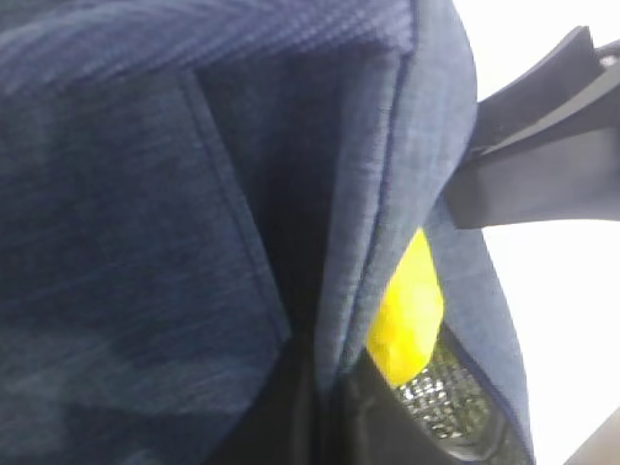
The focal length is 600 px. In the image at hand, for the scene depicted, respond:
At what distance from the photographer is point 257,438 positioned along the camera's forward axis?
0.269ft

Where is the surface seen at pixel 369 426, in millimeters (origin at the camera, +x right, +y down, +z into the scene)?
(8, 27, 86)

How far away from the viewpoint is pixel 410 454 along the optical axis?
0.258 ft

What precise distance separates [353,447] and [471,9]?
364 millimetres

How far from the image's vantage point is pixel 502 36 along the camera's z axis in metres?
0.402

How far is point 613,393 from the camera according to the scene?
0.426m

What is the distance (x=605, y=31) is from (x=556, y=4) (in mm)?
56

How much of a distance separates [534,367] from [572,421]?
4.9 centimetres

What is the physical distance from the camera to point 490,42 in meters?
0.393

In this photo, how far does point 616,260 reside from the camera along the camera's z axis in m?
0.448

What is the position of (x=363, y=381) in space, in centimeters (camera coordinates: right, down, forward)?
(0.9, 2.4, 9.8)

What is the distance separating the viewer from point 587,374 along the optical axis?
41.1cm

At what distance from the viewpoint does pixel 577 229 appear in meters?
0.426

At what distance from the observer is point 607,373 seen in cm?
42.4

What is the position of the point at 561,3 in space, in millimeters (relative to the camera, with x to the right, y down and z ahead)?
(184, -168, 443)
